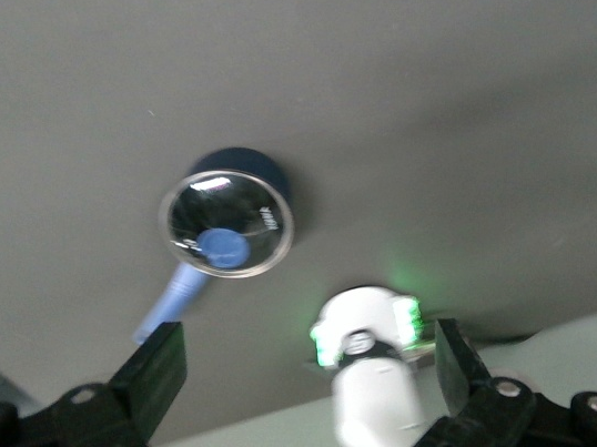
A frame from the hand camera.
In gripper-forward terms, how far away is the dark blue pot at [246, 164] from the tips?

42.3 cm

So is the dark blue pot at [246, 164] left of the fingers, or right of them?

left

Vertically, in the gripper's view, how far is the dark blue pot at [246, 164] from the jaws' center line?

5.3 cm up

